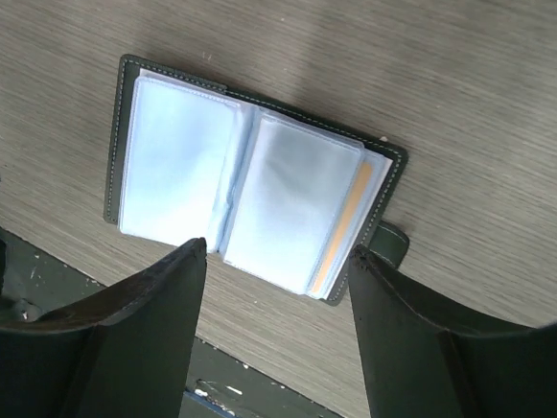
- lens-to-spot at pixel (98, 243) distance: 28 centimeters.
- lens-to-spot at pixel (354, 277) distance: 14 centimeters.
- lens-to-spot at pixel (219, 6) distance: 19 centimeters.
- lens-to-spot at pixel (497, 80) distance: 16 centimeters.
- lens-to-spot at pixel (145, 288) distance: 9 centimeters.
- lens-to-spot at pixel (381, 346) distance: 10 centimeters.
